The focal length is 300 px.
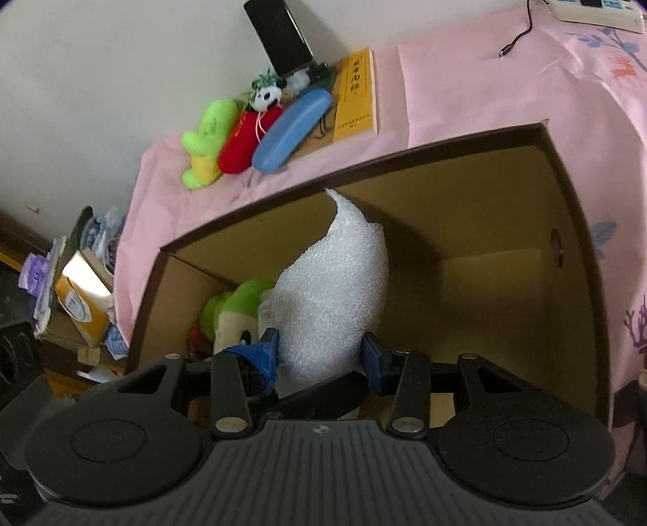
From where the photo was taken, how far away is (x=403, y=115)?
0.301 metres

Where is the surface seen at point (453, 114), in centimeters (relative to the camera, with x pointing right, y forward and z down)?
(13.5, 26.5, -15.5)

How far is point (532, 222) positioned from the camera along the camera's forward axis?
148mm

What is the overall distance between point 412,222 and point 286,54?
379 millimetres

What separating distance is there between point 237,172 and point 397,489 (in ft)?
1.661

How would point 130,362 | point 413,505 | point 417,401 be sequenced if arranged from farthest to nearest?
point 130,362 → point 417,401 → point 413,505

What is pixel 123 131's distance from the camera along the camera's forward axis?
602 millimetres

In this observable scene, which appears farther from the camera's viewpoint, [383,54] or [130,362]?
[383,54]

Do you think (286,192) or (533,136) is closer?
(533,136)

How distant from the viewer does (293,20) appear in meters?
0.343

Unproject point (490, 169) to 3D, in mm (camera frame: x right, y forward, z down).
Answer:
(81, 125, -45)

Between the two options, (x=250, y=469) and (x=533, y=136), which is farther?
(x=533, y=136)

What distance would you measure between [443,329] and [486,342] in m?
0.032

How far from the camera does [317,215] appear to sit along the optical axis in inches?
7.47

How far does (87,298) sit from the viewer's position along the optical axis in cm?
58.0

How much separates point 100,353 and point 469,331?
115.4cm

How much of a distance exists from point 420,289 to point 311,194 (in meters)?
0.106

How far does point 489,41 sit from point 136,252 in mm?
732

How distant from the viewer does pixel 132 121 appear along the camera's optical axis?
579 mm

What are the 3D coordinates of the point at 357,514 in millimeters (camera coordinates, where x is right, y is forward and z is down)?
(5, 35, 39)

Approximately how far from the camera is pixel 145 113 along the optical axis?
557mm

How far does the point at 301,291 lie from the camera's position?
0.453ft

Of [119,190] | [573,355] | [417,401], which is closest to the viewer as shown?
[417,401]
